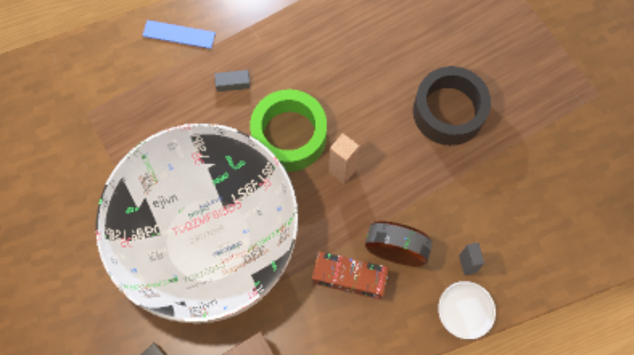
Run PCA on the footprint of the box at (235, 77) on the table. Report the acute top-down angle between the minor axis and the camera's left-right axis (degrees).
84
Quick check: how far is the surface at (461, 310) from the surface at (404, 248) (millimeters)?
132
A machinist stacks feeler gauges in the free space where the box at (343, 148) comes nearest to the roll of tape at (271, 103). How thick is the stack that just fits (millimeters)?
25
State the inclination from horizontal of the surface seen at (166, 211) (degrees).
36
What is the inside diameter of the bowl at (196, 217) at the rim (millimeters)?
246
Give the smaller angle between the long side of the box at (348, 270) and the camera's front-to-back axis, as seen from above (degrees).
77
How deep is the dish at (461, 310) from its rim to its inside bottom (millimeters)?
9
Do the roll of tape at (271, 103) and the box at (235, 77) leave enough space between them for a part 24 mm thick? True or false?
true
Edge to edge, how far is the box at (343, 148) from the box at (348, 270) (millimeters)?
109
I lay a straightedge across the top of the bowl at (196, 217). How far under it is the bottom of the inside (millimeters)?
121
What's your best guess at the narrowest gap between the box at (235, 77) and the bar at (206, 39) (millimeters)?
50
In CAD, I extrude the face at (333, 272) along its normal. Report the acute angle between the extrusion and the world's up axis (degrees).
0
